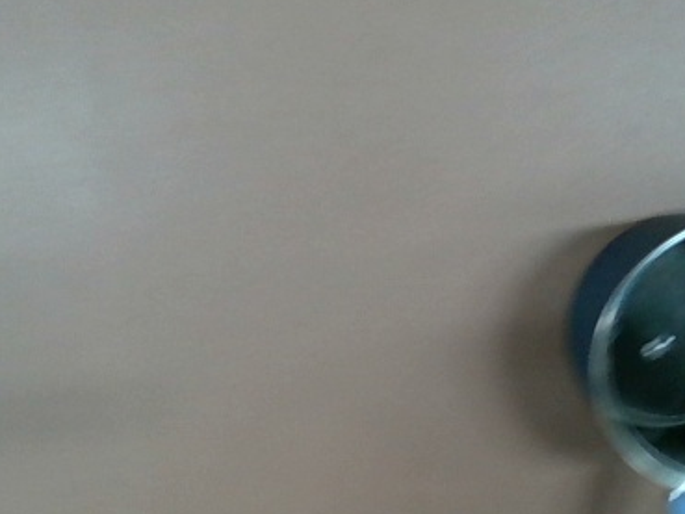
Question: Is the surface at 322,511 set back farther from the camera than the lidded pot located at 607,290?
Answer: yep

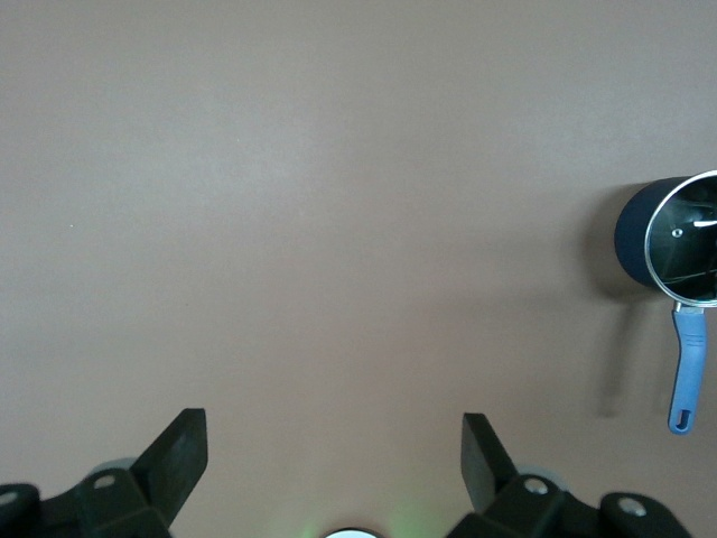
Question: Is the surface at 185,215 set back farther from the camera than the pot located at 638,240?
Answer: yep

